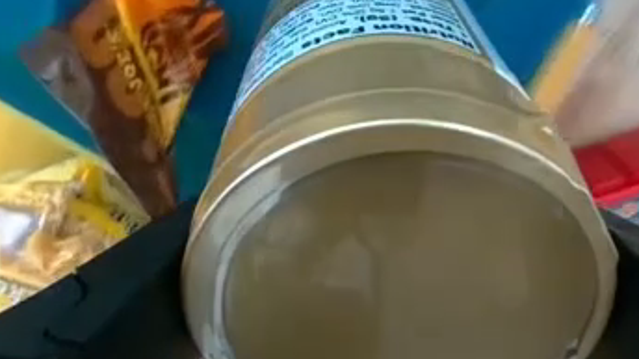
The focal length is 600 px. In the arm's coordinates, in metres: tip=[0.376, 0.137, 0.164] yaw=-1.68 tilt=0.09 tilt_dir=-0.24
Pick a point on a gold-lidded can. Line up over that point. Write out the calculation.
Gold-lidded can: pixel (400, 211)
Going straight down, the gripper lands at: (386, 219)
Gap right in the image ~ -0.002 m
Gap up in the image ~ 0.016 m
Image right, in the arm's axes = (cos(yaw), sin(yaw)) = (cos(-1.68), sin(-1.68)) = (-0.109, -0.994)
Image up, in the arm's axes = (-sin(yaw), cos(yaw)) = (0.994, -0.109)
Move = gap right * image right + gap up * image up = -0.002 * (-0.109, -0.994) + 0.016 * (0.994, -0.109) = (0.016, 0.000) m
Target = tip + move = (0.376, 0.137) + (0.016, 0.000) = (0.392, 0.137) m
Length of the move = sqrt(0.016**2 + 0.000**2) = 0.016 m
Already lined up (within 0.02 m)? 0.016 < 0.02, so yes
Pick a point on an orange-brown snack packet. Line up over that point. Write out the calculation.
Orange-brown snack packet: pixel (155, 53)
Going straight down, the gripper lands at: (386, 219)
Gap right in the image ~ -0.070 m
Gap up in the image ~ 0.013 m
Image right, in the arm's axes = (cos(yaw), sin(yaw)) = (cos(-1.68), sin(-1.68)) = (-0.109, -0.994)
Image up, in the arm's axes = (-sin(yaw), cos(yaw)) = (0.994, -0.109)
Move = gap right * image right + gap up * image up = -0.070 * (-0.109, -0.994) + 0.013 * (0.994, -0.109) = (0.021, 0.068) m
Target = tip + move = (0.376, 0.137) + (0.021, 0.068) = (0.397, 0.205) m
Length of the move = sqrt(0.021**2 + 0.068**2) = 0.071 m
Already lined up (within 0.02 m)? 0.071 >= 0.02, so no
